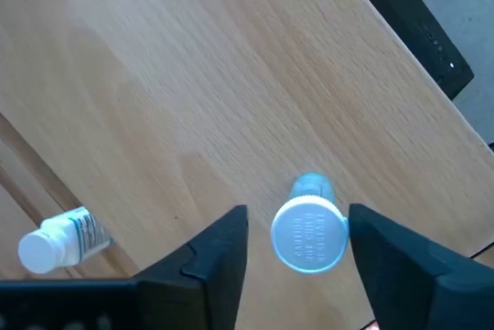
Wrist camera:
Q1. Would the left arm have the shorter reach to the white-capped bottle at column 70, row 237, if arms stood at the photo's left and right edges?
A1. Yes.

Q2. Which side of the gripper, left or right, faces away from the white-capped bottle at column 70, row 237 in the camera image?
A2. Right.

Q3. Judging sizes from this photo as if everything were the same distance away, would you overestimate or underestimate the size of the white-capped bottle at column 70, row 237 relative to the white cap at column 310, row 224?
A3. Underestimate.

